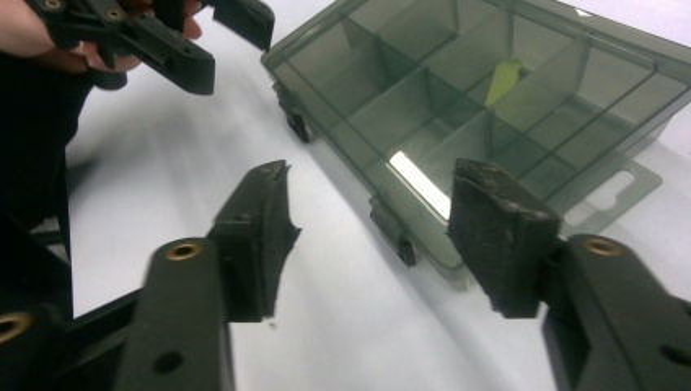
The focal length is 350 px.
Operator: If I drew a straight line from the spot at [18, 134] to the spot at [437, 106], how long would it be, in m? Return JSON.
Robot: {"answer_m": 0.328}
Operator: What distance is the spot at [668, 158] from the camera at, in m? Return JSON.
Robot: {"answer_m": 0.167}
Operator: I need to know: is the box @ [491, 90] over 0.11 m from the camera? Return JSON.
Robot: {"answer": true}
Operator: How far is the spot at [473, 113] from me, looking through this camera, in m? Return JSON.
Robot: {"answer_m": 0.177}
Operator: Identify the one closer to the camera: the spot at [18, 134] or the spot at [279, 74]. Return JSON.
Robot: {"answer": "spot at [279, 74]"}
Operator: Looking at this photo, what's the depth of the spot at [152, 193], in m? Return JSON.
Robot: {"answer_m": 0.289}
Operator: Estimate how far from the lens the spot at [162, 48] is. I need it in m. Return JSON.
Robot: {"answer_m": 0.159}
